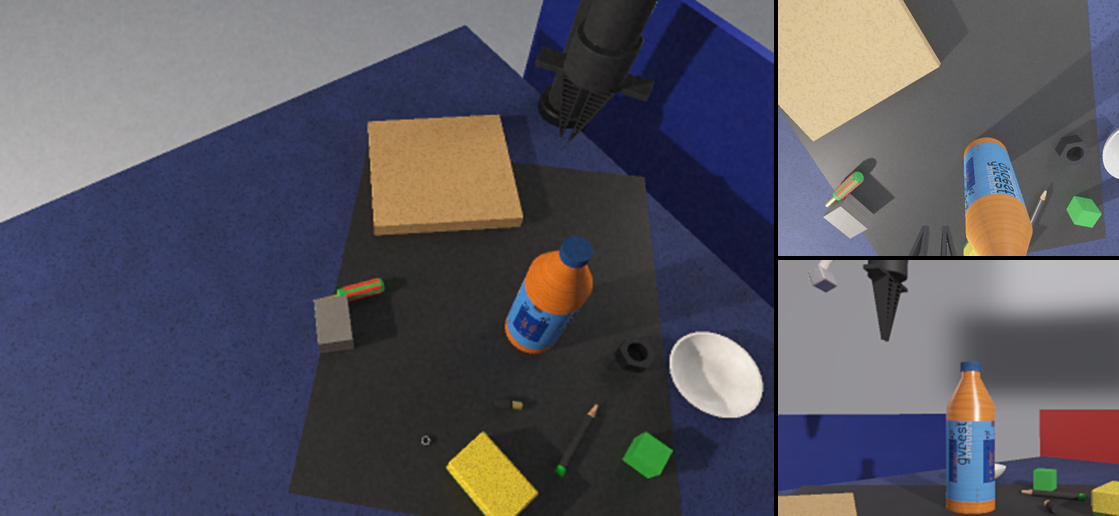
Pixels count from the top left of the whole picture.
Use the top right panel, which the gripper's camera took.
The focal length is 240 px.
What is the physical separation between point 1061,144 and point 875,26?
0.989 feet

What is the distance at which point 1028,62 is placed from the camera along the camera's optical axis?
307 millimetres

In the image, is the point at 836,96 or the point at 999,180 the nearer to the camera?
the point at 999,180

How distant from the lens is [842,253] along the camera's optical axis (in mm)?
497

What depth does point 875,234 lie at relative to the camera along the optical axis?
468 mm

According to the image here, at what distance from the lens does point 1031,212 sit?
1.393 ft

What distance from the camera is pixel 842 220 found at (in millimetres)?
408

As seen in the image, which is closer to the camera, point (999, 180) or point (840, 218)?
point (999, 180)

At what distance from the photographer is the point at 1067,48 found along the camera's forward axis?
297mm

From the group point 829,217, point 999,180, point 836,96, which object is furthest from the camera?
point 829,217

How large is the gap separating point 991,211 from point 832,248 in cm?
41.4

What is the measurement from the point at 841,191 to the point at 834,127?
0.121 metres

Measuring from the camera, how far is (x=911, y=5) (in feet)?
0.930

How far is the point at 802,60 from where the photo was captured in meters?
0.295

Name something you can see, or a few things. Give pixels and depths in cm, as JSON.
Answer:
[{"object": "bottle", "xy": [994, 206], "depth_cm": 23.6}, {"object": "block", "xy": [849, 216], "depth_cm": 40.2}, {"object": "box", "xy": [836, 46], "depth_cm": 28.5}, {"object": "screwdriver", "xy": [846, 187], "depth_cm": 38.9}, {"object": "pen", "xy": [1038, 207], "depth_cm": 40.7}]

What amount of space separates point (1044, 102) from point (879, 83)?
9.01 inches

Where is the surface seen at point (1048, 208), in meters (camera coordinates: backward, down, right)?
(-0.419, 0.143, 0.178)

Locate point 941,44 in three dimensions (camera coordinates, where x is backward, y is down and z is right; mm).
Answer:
(-302, -108, -9)
